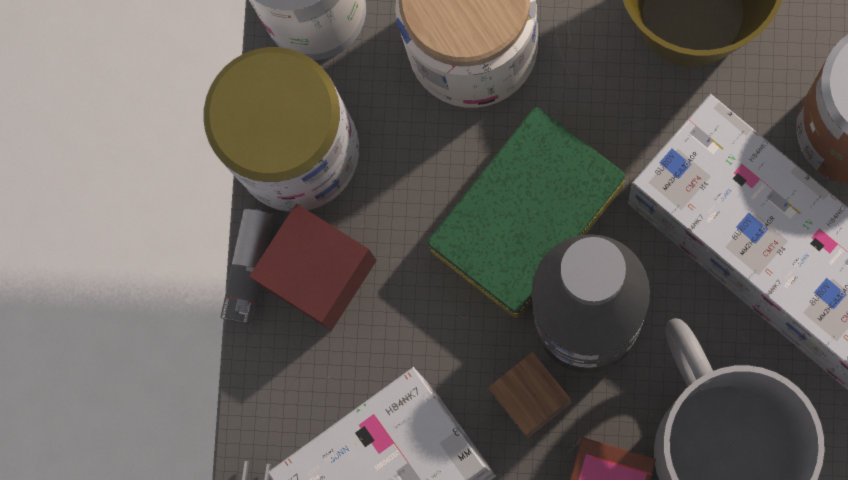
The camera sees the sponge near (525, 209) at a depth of 113.3 centimetres.
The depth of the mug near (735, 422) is 113.5 centimetres.
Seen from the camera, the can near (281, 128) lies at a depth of 106.9 centimetres.
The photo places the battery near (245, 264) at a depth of 115.3 centimetres.
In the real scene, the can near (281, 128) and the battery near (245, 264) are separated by 11.5 centimetres, point to point.
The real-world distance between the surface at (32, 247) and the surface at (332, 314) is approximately 101.3 centimetres.
